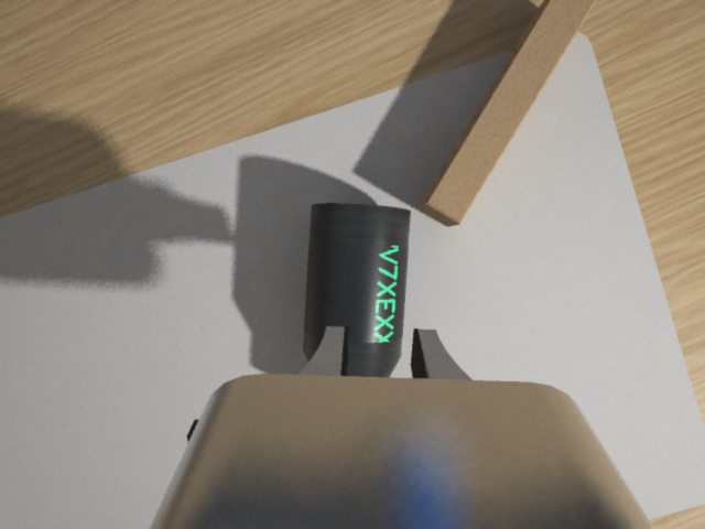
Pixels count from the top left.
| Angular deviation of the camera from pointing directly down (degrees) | 3 |
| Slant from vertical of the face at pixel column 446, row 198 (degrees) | 90 |
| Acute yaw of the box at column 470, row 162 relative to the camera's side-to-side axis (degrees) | 59 |
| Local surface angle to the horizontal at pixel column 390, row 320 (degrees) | 44 |
